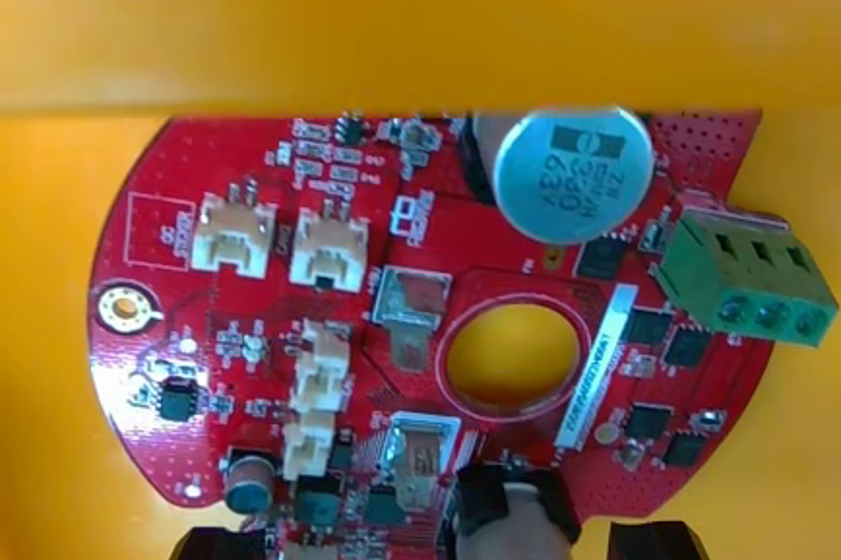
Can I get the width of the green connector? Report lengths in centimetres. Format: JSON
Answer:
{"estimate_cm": 2.0}
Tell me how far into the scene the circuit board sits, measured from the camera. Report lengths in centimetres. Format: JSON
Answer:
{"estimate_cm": 9.8}
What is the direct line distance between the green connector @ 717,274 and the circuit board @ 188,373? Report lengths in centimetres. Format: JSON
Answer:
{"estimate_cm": 6.6}
